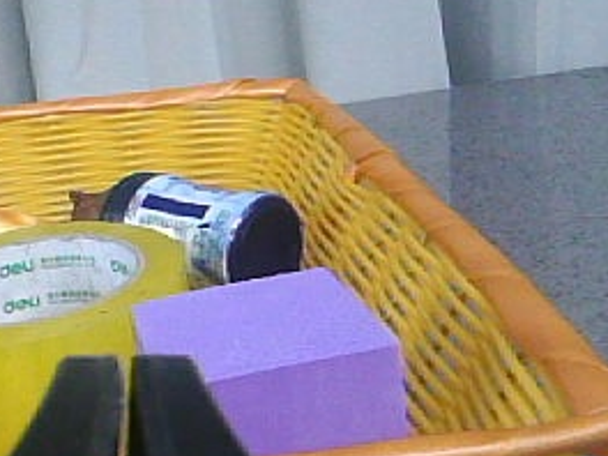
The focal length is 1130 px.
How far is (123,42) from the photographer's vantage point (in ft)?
2.412

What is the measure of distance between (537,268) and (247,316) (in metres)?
0.214

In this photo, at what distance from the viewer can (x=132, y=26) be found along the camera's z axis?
0.733 m

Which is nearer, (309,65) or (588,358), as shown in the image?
(588,358)

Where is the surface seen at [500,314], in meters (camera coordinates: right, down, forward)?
(0.050, 0.022, 0.308)

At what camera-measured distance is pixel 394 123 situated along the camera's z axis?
71.7 centimetres

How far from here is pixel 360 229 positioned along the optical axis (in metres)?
0.438

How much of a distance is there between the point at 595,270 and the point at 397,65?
31.2cm

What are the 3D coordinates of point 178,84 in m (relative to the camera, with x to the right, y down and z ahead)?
(-0.084, -0.097, 0.758)

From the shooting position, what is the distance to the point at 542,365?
0.924 feet

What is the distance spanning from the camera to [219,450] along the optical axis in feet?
0.299

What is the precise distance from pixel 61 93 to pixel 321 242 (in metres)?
0.333

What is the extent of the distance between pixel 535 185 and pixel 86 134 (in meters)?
0.229

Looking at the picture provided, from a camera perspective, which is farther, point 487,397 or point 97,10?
point 97,10

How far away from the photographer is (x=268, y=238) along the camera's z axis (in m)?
0.455

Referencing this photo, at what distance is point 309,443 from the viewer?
301 mm

